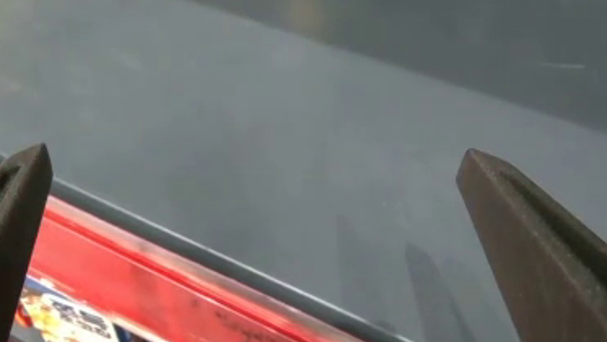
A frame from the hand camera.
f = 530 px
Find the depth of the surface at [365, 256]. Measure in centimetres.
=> 19.3 cm.
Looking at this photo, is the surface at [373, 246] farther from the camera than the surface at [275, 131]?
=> No.
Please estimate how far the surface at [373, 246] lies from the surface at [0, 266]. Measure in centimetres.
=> 13.6 cm.
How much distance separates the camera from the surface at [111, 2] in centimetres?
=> 27.0 cm.
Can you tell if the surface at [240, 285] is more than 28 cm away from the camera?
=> No.
